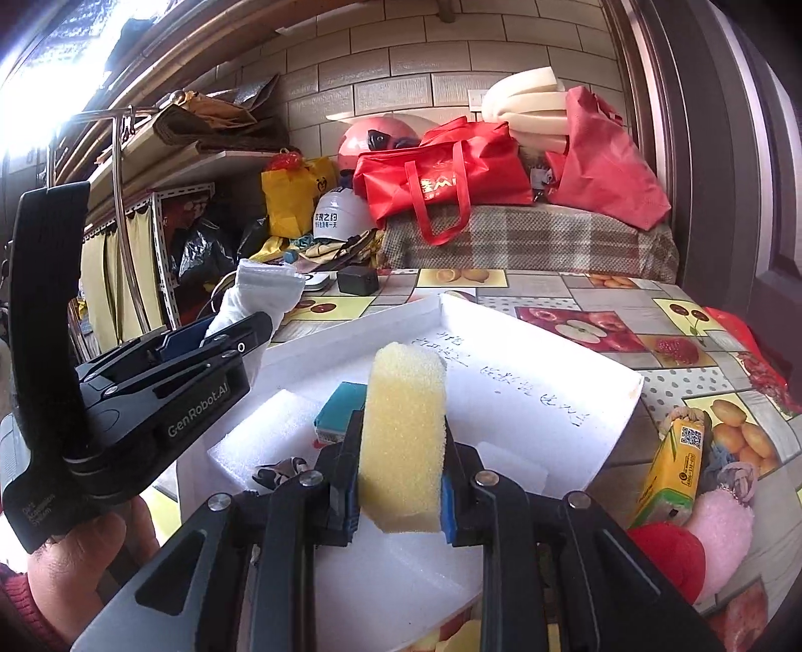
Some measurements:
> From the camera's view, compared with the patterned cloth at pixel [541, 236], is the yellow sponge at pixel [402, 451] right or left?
left
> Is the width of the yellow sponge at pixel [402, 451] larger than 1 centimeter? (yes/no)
Yes
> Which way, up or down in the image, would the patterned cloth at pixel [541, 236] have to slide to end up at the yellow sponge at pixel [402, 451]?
down
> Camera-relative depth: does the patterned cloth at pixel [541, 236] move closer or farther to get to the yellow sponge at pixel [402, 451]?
closer
